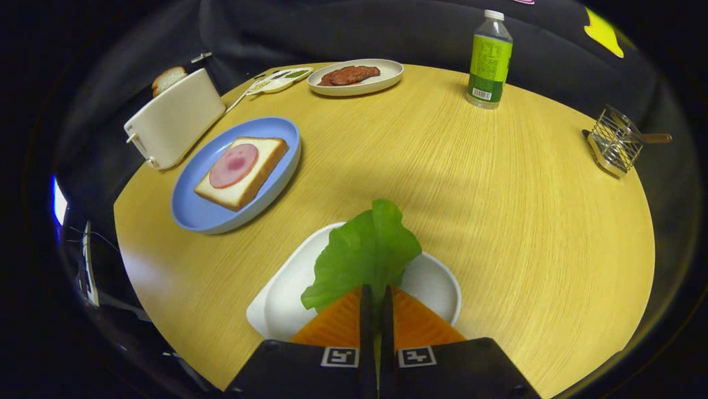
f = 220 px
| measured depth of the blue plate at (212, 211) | 231 millimetres. |
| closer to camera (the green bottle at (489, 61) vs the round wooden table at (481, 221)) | The round wooden table. |
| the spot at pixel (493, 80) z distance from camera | 239 millimetres. |
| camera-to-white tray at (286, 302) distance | 157 millimetres. |
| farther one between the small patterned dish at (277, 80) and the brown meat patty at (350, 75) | The small patterned dish. |
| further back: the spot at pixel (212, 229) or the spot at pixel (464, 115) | The spot at pixel (464, 115). |
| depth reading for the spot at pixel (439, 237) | 175 millimetres. |
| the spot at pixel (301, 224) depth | 208 millimetres. |
